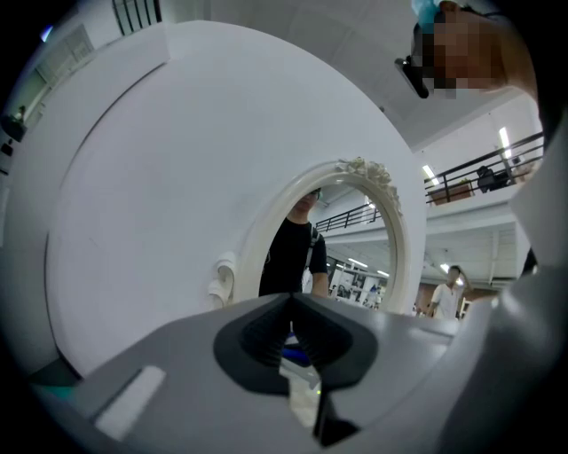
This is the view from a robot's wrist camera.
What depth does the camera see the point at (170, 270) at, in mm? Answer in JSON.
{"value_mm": 216}
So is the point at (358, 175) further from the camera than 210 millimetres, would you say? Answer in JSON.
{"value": true}
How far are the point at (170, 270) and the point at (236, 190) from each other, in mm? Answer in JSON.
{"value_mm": 221}
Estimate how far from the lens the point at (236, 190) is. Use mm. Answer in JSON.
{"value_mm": 274}
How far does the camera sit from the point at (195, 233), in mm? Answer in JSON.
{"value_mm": 242}
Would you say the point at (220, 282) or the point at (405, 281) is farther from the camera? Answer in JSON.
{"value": "point at (405, 281)"}
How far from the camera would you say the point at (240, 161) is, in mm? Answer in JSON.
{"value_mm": 283}
